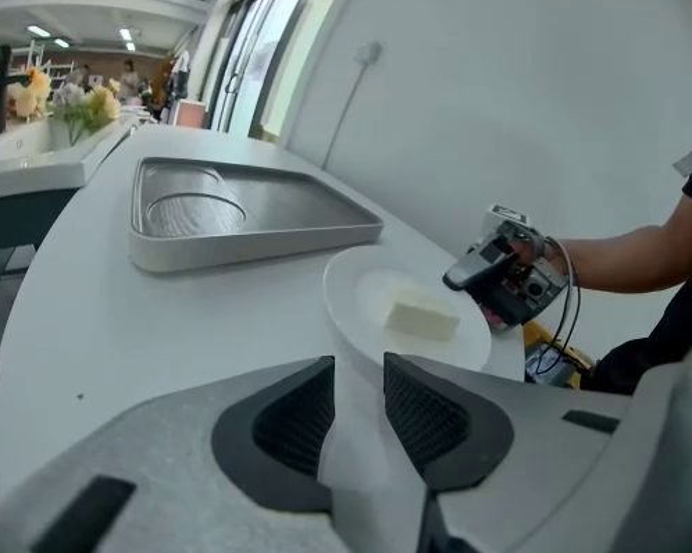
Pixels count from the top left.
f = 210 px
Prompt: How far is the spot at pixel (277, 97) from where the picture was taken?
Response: The spot at pixel (277, 97) sits about 52.1 inches away.

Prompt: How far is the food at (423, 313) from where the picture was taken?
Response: The food at (423, 313) sits about 5.9 inches away.

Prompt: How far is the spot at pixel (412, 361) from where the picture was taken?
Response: The spot at pixel (412, 361) sits about 3.9 inches away.

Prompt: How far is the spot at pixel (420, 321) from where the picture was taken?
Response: The spot at pixel (420, 321) sits about 6.0 inches away.

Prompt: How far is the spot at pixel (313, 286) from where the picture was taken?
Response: The spot at pixel (313, 286) sits about 7.4 inches away.

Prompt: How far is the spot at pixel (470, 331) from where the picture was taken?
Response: The spot at pixel (470, 331) sits about 6.1 inches away.

